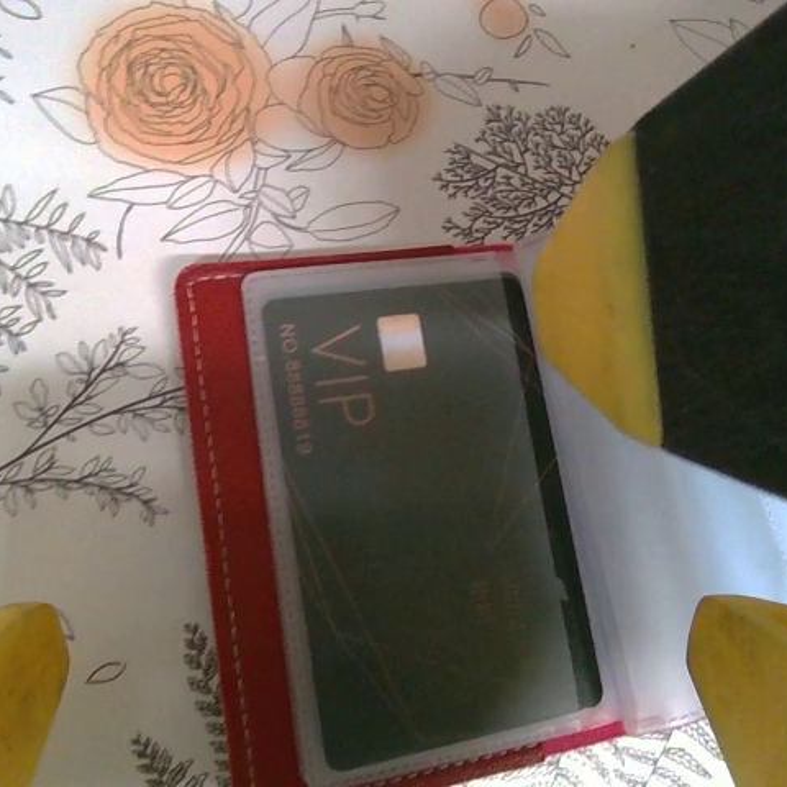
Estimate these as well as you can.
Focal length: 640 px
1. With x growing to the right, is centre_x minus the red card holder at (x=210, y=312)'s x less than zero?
no
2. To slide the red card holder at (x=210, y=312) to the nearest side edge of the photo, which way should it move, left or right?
left
